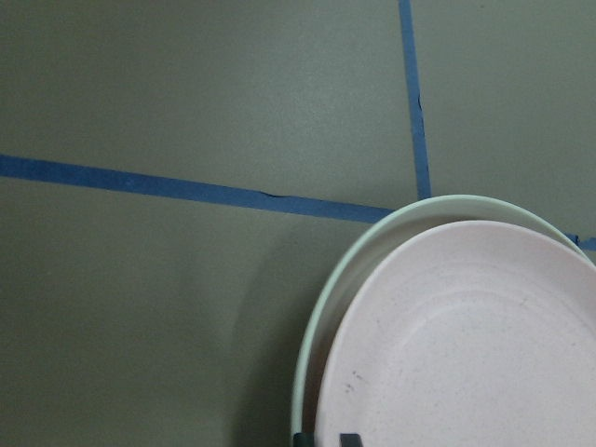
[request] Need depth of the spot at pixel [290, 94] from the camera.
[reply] 24.6 centimetres
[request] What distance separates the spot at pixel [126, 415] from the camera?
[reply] 17.7 centimetres
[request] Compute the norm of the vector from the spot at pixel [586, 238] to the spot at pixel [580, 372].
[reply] 10.5 centimetres
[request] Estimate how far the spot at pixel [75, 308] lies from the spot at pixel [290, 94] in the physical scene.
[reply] 15.5 centimetres
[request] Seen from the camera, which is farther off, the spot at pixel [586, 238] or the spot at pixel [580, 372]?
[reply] The spot at pixel [586, 238]
